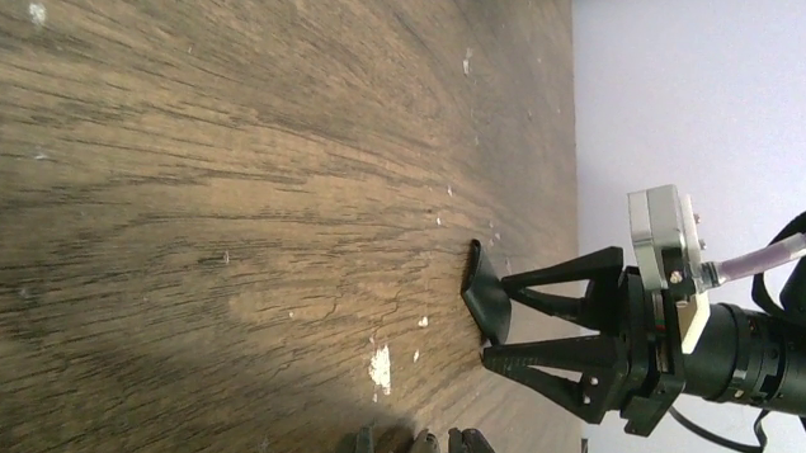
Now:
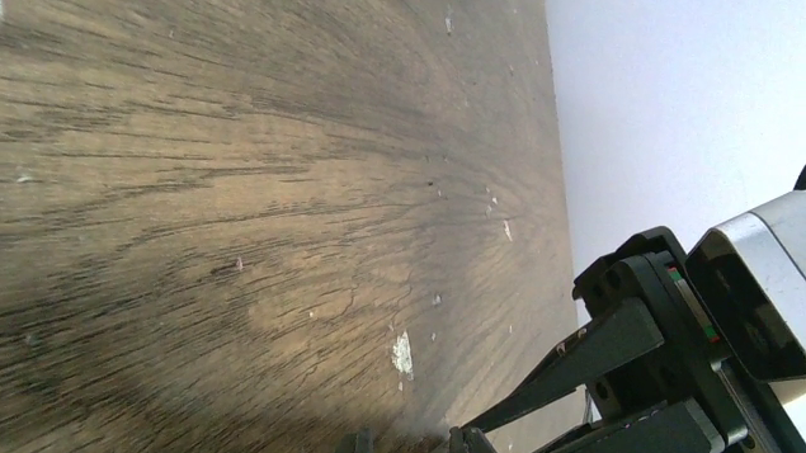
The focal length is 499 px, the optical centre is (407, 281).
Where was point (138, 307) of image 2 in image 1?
[126, 281]
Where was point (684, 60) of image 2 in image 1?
[706, 122]
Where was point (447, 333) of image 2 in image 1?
[431, 355]
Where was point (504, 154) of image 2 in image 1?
[513, 193]
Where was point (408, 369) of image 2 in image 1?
[385, 383]
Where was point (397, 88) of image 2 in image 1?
[405, 119]
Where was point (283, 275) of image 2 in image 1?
[268, 274]
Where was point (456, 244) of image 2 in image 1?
[450, 272]
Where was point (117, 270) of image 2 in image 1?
[111, 246]
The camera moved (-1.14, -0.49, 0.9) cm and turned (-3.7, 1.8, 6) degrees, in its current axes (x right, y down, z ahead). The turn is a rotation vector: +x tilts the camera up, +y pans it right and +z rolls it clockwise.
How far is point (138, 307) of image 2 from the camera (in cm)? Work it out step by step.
Same point in image 1: (126, 281)
Lens distortion: small
Without the rotation = (126, 281) rotated by (3.7, -1.8, -6) degrees = (105, 279)
Disparity in x = 105 − 138 = -33 px
Pixels from centre = 105 − 407 = -302 px
Depth = (focal length × move right − pixels from centre × move ahead) / disparity = (499 × (-1.14) − (-302) × 0.9) / (-33) = (-568.86 − (-271.8)) / (-33) = -297.06 / (-33) = 9.0 cm
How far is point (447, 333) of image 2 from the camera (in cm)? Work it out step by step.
Same point in image 1: (431, 355)
Lens distortion: small
Without the rotation = (431, 355) rotated by (3.7, -1.8, -6) degrees = (421, 320)
Disparity in x = 421 − 447 = -26 px
Pixels from centre = 421 − 407 = 14 px
Depth = (focal length × move right − pixels from centre × move ahead) / disparity = (499 × (-1.14) − 14 × 0.9) / (-26) = (-568.86 − 12.6) / (-26) = -581.46 / (-26) = 22.4 cm
